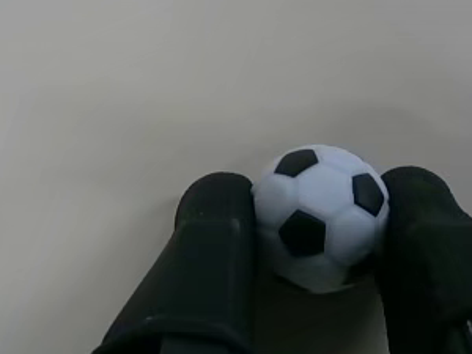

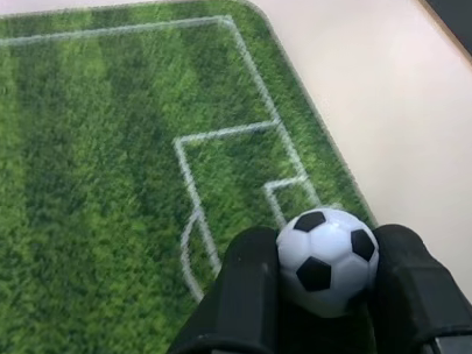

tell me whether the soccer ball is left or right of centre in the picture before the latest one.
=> right
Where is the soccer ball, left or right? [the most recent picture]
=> right
